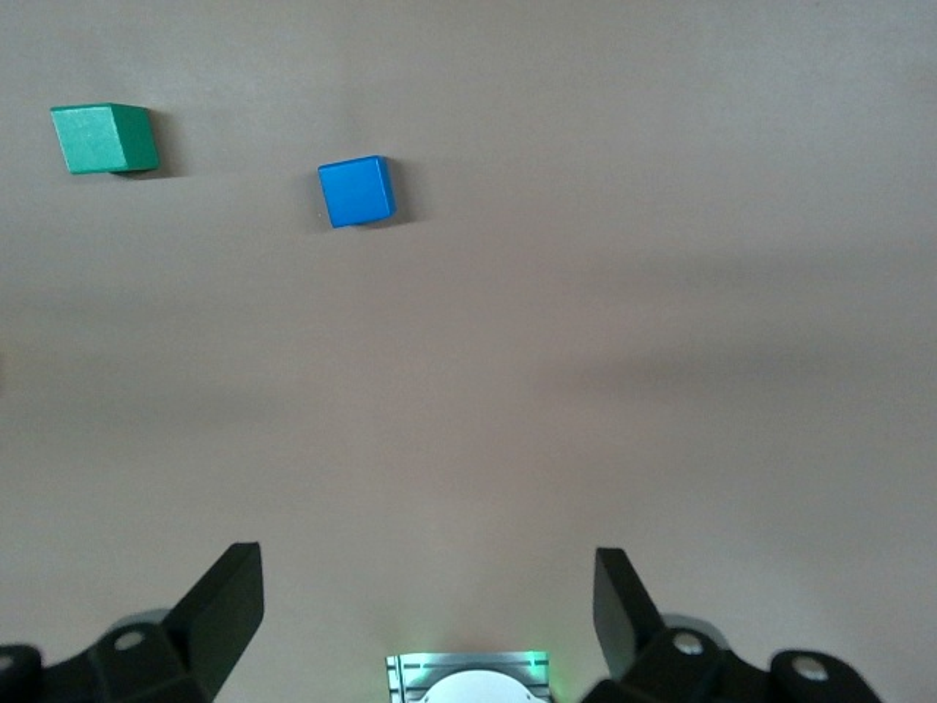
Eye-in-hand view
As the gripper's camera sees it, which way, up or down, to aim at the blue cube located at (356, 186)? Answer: up
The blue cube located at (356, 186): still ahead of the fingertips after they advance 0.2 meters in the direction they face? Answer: yes
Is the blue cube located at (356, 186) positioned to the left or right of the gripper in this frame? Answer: left
